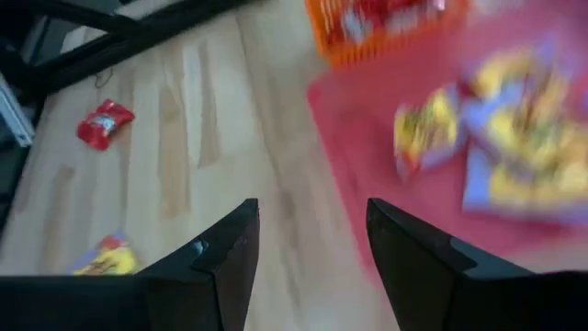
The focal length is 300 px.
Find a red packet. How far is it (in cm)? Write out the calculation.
Pixel: (105, 120)
Endpoints: (87, 143), (121, 105)
Size in pixels = sqrt((121 - 87)^2 + (143 - 105)^2) = 51 px
Physical size ≈ 7.3 cm
Distance = focal length * physical size / size in pixels = 300 * 7.3 / 51 = 42.9 cm
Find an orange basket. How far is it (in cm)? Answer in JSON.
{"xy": [344, 51], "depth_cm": 34.4}
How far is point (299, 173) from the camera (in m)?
0.310
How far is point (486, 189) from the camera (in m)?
0.241
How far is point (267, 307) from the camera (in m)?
0.253
